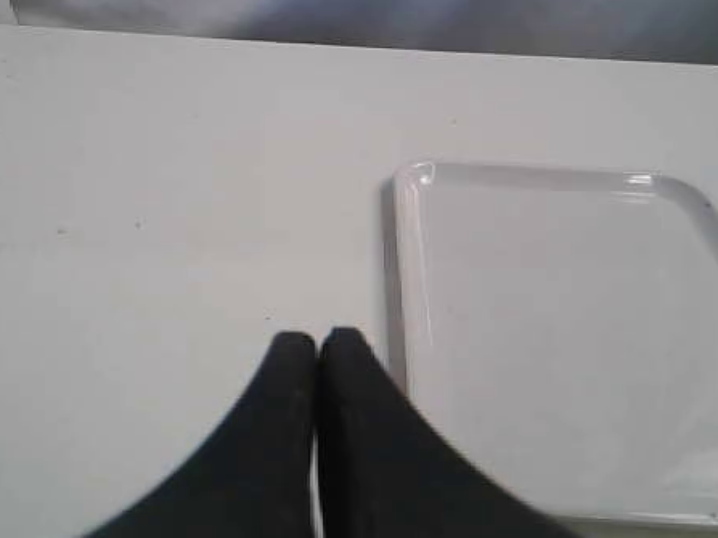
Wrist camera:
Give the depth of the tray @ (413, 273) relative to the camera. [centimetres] ~42.9 centimetres
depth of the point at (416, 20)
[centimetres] ~84.1 centimetres
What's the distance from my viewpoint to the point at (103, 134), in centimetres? ~52.8 centimetres
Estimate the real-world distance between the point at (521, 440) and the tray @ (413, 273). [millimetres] ~113 millimetres
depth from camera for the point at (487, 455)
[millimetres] ~341 millimetres
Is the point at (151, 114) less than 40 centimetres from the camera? no
